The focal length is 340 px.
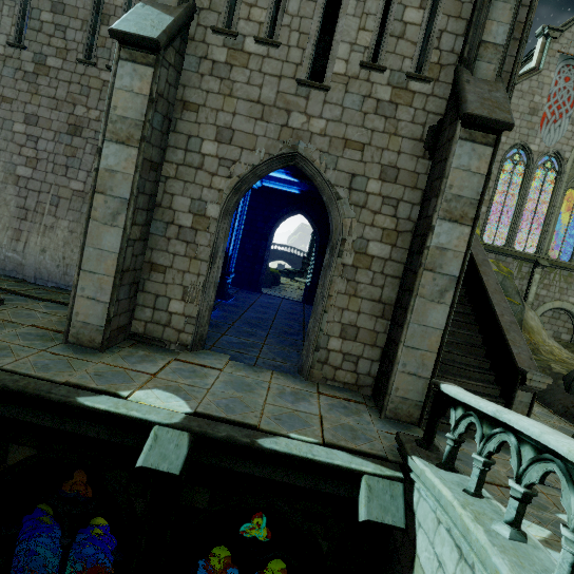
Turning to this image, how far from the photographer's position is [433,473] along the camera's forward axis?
453cm

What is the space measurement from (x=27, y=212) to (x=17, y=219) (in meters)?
0.40

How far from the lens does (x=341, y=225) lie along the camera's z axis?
24.7 feet

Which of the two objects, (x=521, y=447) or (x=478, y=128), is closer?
(x=521, y=447)

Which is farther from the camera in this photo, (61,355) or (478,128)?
(61,355)

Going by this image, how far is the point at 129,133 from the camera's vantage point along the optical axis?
6537 mm

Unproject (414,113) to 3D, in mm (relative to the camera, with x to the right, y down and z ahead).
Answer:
(2797, -3814, 7197)

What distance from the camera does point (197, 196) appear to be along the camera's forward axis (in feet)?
25.1

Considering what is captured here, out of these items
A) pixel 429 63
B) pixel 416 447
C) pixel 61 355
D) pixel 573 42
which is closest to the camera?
pixel 416 447

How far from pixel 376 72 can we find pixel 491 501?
25.9 ft

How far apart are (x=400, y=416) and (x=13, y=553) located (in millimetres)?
7503

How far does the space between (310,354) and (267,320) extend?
5.23 meters

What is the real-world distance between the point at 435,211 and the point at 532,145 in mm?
21647

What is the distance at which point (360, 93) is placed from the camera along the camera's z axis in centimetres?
721

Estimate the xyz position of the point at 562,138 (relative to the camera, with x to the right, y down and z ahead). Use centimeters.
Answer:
(1818, -976, 2133)

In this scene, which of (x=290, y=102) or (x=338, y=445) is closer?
(x=338, y=445)

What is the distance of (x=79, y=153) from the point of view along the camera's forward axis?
10.7 m

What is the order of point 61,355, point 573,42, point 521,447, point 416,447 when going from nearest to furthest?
1. point 521,447
2. point 416,447
3. point 61,355
4. point 573,42

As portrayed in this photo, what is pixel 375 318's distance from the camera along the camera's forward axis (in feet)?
25.4

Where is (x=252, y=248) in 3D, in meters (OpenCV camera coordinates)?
(-1.89, -2.16, 18.82)

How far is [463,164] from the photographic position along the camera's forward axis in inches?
247

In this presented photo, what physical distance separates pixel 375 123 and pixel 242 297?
11.0 m

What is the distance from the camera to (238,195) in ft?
25.6
